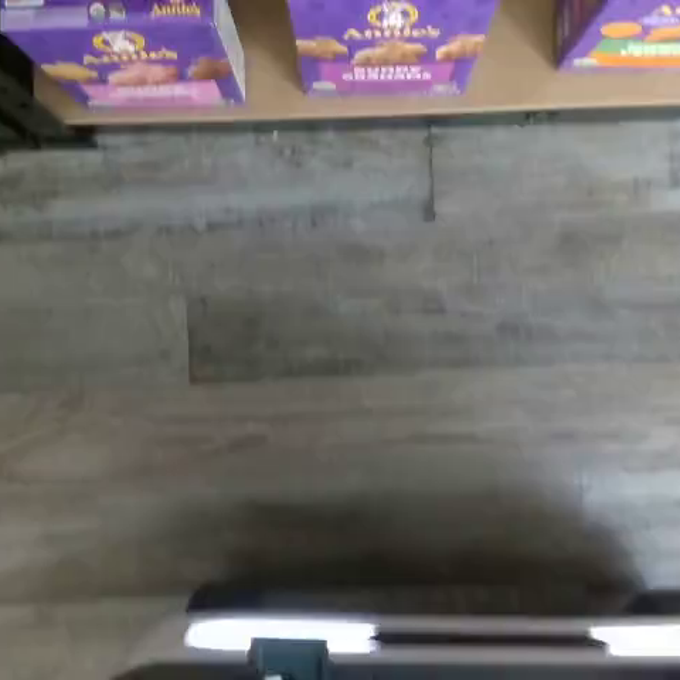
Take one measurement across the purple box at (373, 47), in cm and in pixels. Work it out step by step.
Actual size ~ 13.5 cm
Edge pixels: (298, 47), (480, 47)
Size in pixels = 480 - 298 = 182 px
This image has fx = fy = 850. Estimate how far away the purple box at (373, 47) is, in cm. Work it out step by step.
Distance from the camera = focal length * actual size / size in pixels = 850 * 13.5 / 182 = 63.0 cm
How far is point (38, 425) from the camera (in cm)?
81.5
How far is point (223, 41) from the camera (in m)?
0.591
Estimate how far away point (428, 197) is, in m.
0.813
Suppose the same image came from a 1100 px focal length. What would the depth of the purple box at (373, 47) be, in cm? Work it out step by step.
Distance from the camera = focal length * actual size / size in pixels = 1100 * 13.5 / 182 = 81.6 cm
